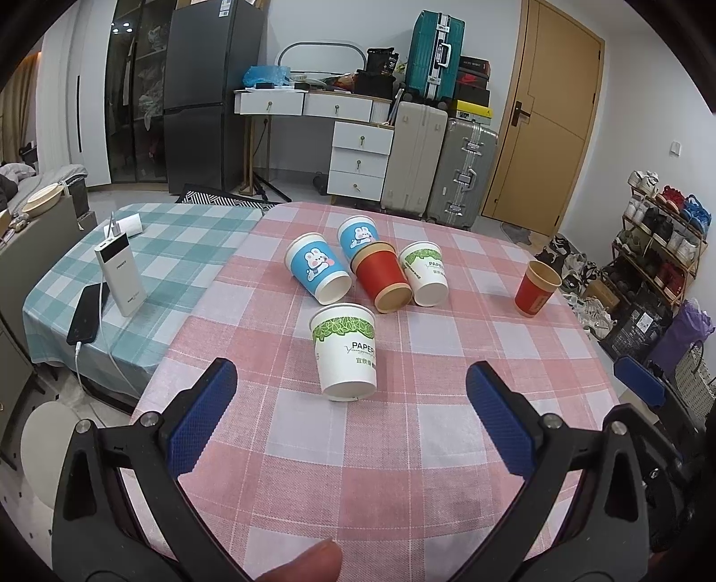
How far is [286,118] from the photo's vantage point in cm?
184.9

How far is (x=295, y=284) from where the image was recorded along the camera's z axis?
0.41 metres

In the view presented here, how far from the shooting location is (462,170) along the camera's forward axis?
154.6cm

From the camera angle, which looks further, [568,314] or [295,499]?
[568,314]

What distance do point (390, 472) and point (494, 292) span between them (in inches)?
15.31

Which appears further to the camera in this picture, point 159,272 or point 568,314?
point 159,272

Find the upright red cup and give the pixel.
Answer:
[535,289]

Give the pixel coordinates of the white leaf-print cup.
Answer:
(346, 355)

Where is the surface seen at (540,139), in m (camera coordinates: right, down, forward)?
(1.732, -1.318, 1.824)

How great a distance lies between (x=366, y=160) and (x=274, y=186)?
2.525 feet

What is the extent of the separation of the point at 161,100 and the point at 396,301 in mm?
2260

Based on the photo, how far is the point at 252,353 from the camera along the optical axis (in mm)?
302

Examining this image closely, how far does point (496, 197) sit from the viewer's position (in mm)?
2214

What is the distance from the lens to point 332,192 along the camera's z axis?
1753 mm

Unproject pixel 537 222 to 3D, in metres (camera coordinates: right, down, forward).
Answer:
(1.919, -0.626, 2.327)

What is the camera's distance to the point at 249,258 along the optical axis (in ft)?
1.47

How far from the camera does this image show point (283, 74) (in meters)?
1.51

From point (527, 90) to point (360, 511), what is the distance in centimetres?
278.5

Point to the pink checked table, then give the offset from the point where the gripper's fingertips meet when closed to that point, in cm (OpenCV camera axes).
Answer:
(403, 470), offset (5.0, 14.4, 8.5)

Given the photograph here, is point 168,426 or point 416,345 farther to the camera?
point 416,345
